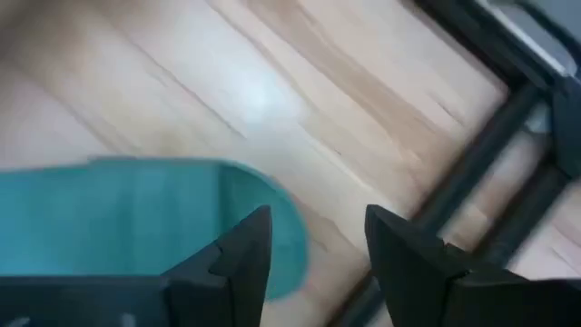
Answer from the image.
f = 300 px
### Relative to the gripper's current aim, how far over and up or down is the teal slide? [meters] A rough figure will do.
0.14 to the left, then 0.05 down

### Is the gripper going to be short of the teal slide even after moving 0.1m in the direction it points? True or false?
false

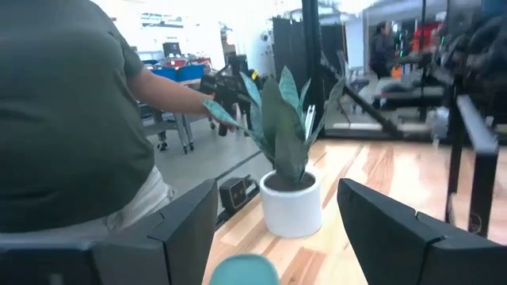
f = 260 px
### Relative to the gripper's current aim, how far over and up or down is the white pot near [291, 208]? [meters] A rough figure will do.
0.04 to the right, then 0.16 down

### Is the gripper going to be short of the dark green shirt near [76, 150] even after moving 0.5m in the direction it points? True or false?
false

